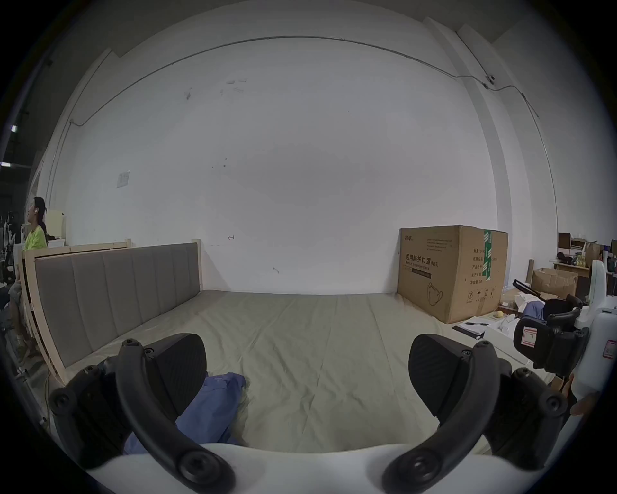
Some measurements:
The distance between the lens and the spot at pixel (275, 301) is 42.6 in.
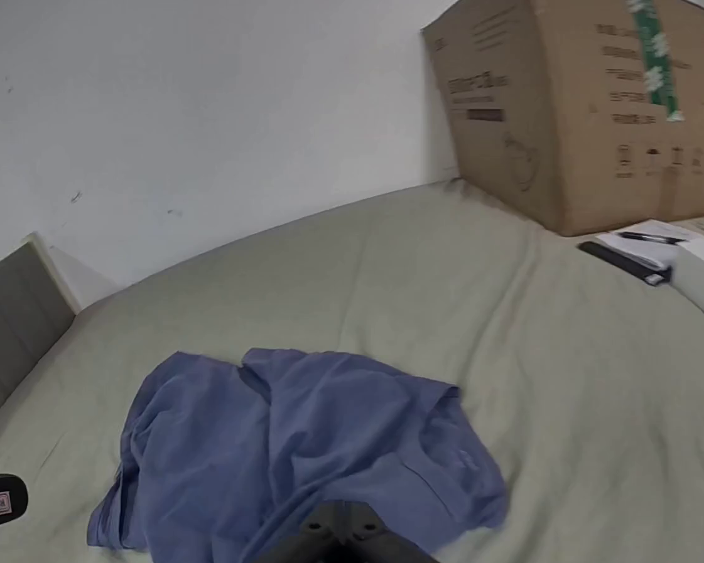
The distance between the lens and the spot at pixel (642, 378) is 10.7 in.
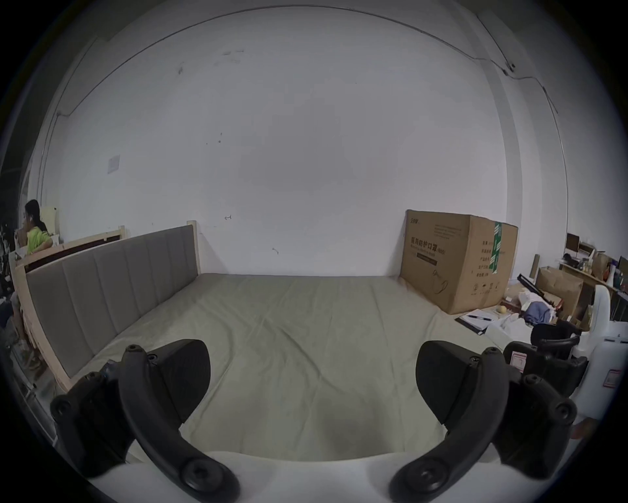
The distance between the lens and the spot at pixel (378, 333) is 25.0 in.
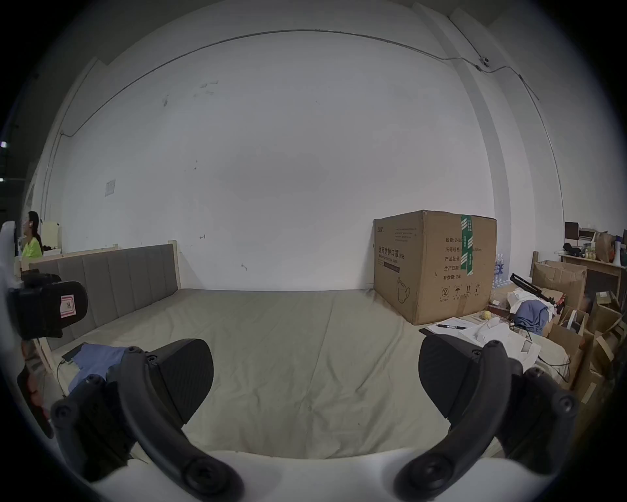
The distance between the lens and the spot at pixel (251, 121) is 45.4 in.
